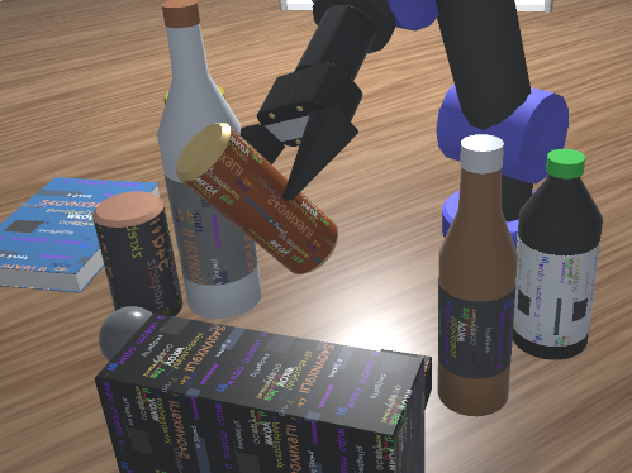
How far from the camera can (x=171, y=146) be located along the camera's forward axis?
2.331 ft

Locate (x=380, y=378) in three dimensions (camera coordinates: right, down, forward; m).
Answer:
(0.032, 0.070, 0.389)

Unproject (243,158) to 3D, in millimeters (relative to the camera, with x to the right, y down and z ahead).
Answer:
(-51, -56, 573)

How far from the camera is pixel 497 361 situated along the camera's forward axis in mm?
624

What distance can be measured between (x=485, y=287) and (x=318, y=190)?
46.9 centimetres

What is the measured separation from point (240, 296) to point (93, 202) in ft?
0.965

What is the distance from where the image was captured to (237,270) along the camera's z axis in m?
0.776

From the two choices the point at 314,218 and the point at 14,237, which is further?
the point at 14,237

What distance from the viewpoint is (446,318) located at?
61.8cm

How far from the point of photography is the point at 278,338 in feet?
1.389

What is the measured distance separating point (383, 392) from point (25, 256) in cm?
61.4

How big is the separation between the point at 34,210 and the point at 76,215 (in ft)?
0.193

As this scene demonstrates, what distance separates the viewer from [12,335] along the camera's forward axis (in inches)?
31.42

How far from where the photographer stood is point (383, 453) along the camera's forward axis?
0.362 m

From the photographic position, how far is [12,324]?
32.09 inches

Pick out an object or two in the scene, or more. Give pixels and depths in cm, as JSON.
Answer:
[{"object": "book", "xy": [46, 239], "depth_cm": 91.3}, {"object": "bottle", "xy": [198, 225], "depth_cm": 74.5}]
